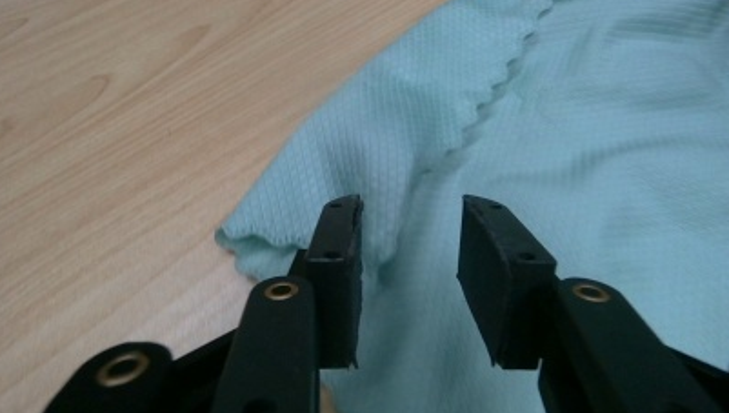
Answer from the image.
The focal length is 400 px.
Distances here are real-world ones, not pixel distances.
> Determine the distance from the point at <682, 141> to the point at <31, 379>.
~0.23 m
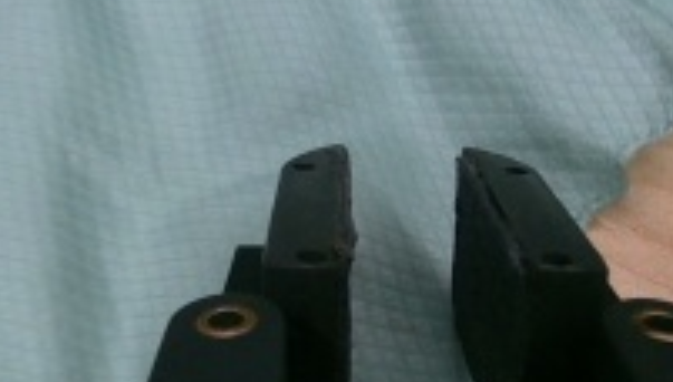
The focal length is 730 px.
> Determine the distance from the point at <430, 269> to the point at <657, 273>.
~0.04 m
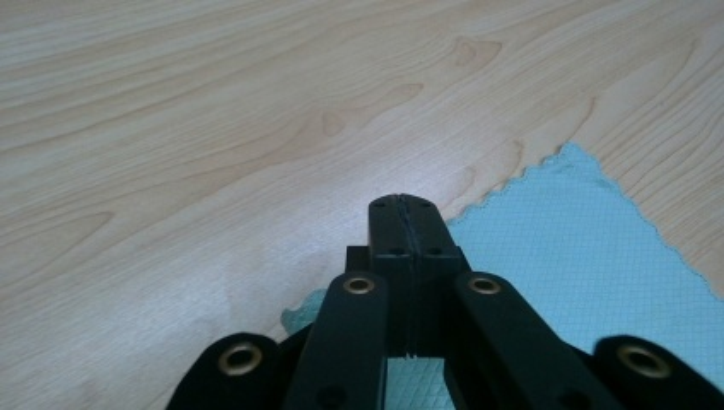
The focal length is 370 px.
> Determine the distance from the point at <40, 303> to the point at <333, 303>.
~0.13 m
